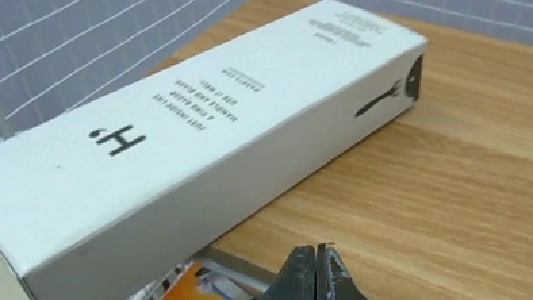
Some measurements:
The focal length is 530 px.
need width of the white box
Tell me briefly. Probably around 6.1 centimeters.
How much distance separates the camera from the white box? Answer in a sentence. It's roughly 14.7 centimeters from the lens.
